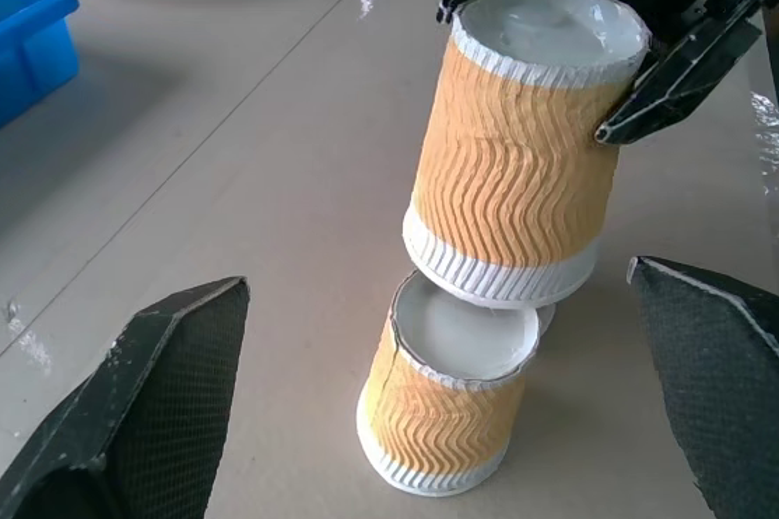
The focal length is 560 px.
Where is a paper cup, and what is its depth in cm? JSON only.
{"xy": [512, 182], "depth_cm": 16.4}
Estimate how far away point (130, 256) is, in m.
0.30
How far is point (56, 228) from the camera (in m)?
0.31
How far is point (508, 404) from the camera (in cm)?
20.0
